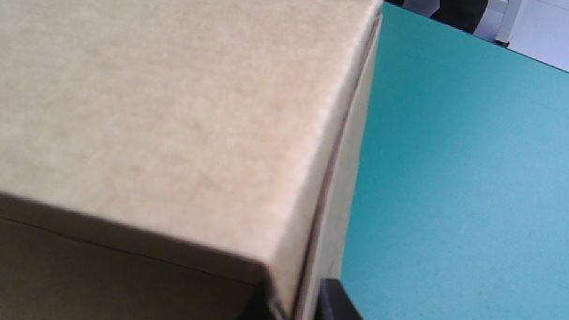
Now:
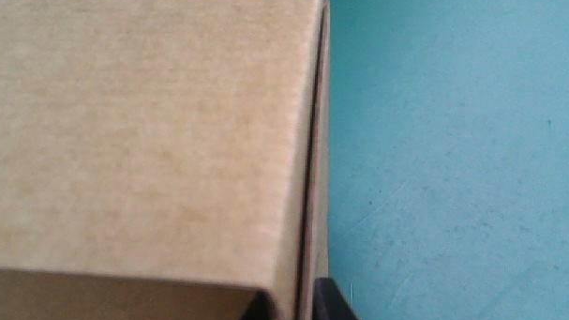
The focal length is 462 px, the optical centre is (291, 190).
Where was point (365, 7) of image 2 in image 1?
[413, 167]
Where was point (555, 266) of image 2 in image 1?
out of view
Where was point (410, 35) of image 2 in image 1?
[454, 202]
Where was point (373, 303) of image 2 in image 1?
out of view
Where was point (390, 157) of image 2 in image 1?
[423, 318]
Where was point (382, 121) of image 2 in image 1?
[419, 278]
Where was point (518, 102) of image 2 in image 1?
[563, 294]
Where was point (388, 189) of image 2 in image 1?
out of view
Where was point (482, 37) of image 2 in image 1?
[526, 221]
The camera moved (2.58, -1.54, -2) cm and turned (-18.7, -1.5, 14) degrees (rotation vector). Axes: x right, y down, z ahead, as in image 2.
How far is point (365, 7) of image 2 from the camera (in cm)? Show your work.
Same point in image 1: (413, 167)
Lens distortion: small
Without the rotation = (413, 167) rotated by (18.7, 1.5, -14) degrees = (407, -26)
Parallax in x = 407 − 365 = 42 px
Pixels from centre = 407 − 291 = 116 px
Depth = (focal length × move right − pixels from centre × move ahead) / parallax = (462 × 2.58 − 116 × (-2)) / 42 = (1191.96 − (-232)) / 42 = 1423.96 / 42 = 33.9 cm
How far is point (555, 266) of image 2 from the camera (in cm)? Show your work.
Same point in image 1: out of view, so can't triangulate
Depth ≈ 25.9 cm
